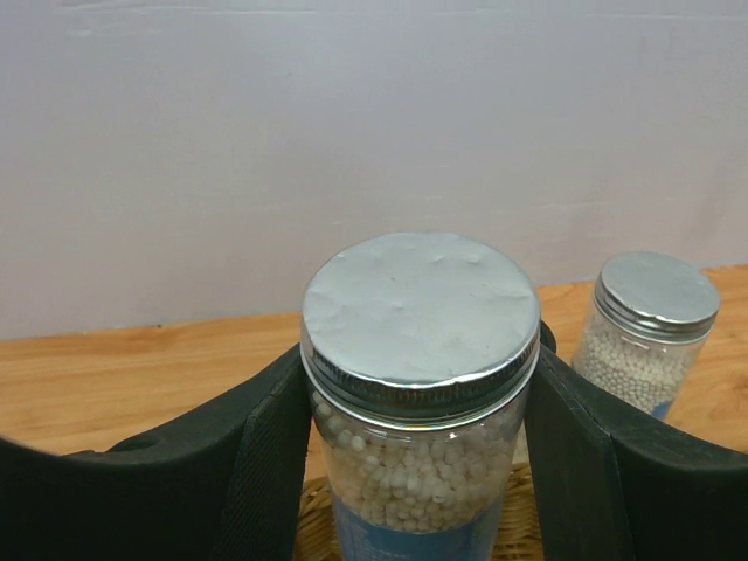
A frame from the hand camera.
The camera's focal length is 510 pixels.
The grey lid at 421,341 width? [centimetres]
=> 5.2
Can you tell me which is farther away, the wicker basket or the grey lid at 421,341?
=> wicker basket
